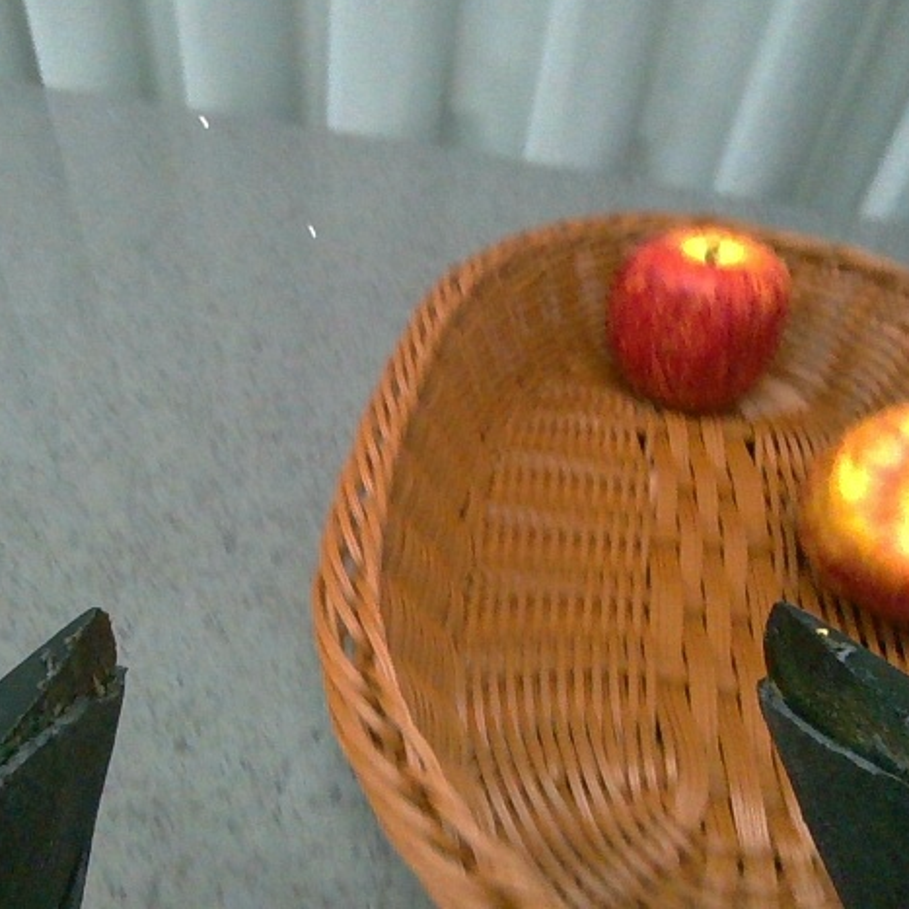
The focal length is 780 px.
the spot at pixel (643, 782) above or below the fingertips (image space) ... below
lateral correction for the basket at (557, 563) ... right
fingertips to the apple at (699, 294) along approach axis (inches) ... 8.2
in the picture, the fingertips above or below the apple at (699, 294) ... below
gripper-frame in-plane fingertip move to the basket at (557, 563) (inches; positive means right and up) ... [+2.5, -4.0]
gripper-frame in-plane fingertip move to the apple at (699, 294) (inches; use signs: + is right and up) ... [+4.8, -1.0]
